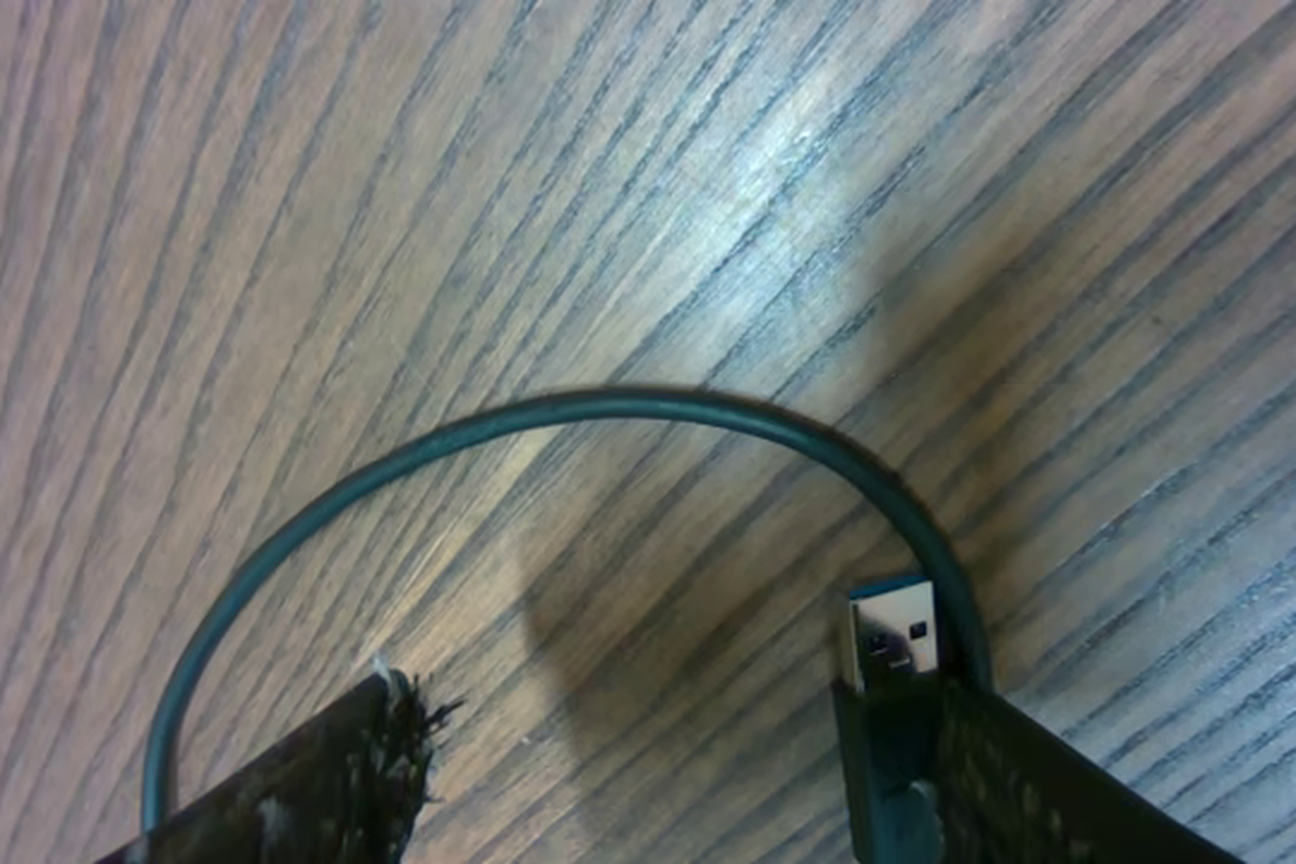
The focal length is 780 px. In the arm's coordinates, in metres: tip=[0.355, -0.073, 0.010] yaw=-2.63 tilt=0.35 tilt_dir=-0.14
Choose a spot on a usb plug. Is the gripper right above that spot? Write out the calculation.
Usb plug: at (903, 630)
Going straight down, the gripper lands at: (725, 640)
Offset right in the picture ~ 0.025 m
Offset up in the picture ~ 0.008 m
Picture right, in the arm's axes = (cos(yaw), sin(yaw)) = (cos(-2.63), sin(-2.63)) = (-0.872, -0.490)
Picture up, in the arm's axes = (-sin(yaw), cos(yaw)) = (0.490, -0.872)
Move = offset right * picture right + offset up * picture up = 0.025 * (-0.872, -0.490) + 0.008 * (0.490, -0.872) = (-0.018, -0.019) m
Target = tip + move = (0.355, -0.073) + (-0.018, -0.019) = (0.337, -0.092) m
Length of the move = sqrt((-0.018)**2 + (-0.019)**2) = 0.026 m
Lined up (within 0.02 m)? 0.026 >= 0.02, so no
